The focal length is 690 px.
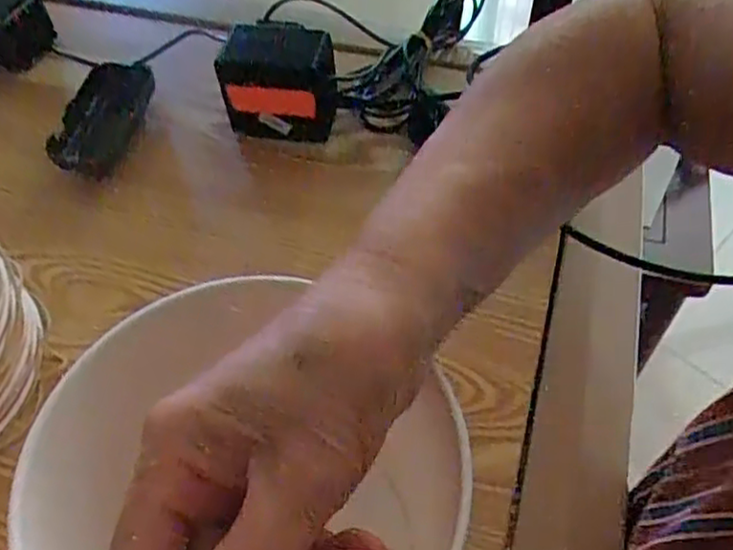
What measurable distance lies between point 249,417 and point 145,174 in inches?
14.70

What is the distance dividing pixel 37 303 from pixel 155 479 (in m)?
0.300

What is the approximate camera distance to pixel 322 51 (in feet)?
1.641

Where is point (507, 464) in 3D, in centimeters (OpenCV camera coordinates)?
(7.7, 10.4, 37.9)

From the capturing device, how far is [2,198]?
51.1cm

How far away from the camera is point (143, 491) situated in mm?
199

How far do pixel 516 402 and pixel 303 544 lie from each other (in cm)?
23.0

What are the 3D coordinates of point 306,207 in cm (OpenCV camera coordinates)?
(-4.3, -4.9, 50.1)

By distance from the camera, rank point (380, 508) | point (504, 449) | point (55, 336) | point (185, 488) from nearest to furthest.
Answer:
point (185, 488)
point (380, 508)
point (504, 449)
point (55, 336)

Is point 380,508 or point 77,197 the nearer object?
point 380,508

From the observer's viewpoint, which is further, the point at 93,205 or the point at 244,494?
the point at 93,205

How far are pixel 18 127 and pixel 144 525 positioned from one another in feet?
1.502

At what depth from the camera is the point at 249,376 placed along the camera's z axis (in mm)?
202

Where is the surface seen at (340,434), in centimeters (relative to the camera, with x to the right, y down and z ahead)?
(-0.8, 4.6, 19.8)

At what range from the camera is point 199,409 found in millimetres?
199

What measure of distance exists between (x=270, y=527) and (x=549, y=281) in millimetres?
277

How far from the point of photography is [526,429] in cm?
39.2

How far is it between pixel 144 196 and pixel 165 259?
6.7 centimetres

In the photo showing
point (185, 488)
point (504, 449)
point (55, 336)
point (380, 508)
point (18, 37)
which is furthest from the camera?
point (18, 37)

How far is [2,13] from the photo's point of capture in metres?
0.587

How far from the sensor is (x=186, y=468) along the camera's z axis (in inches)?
7.80

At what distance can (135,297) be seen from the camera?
456 mm

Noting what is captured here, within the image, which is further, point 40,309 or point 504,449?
point 40,309
